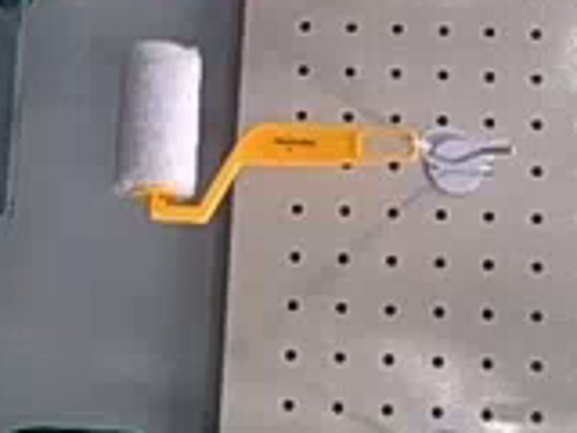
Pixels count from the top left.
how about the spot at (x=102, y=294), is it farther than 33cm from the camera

yes

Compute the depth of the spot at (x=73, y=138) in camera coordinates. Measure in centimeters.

It's roughly 51.7cm from the lens.

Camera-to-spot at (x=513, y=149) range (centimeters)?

Its depth is about 47.8cm.

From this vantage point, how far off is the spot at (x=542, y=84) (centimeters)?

About 48.1cm.

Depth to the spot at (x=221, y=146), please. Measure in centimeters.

Somewhere near 51.0cm.

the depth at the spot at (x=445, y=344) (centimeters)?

Its depth is about 46.9cm.

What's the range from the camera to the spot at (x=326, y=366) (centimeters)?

It's roughly 47.0cm from the lens.

